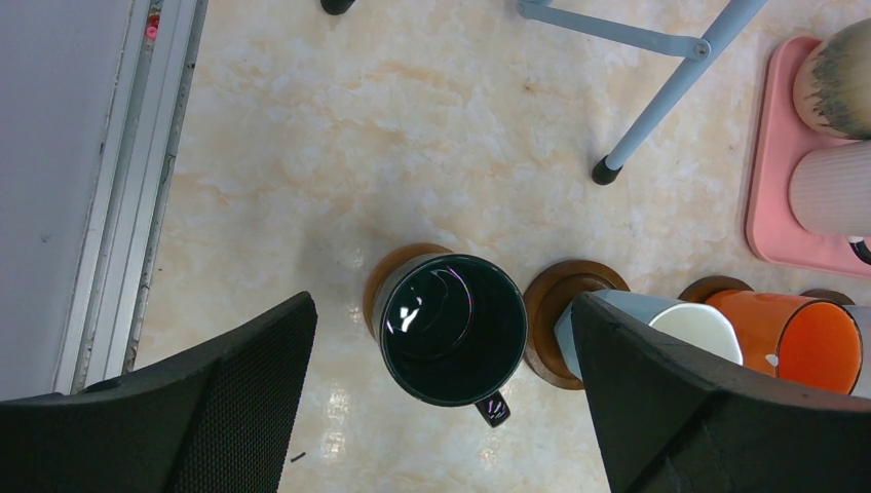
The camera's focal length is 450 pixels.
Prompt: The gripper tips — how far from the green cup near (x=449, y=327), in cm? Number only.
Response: 19.1

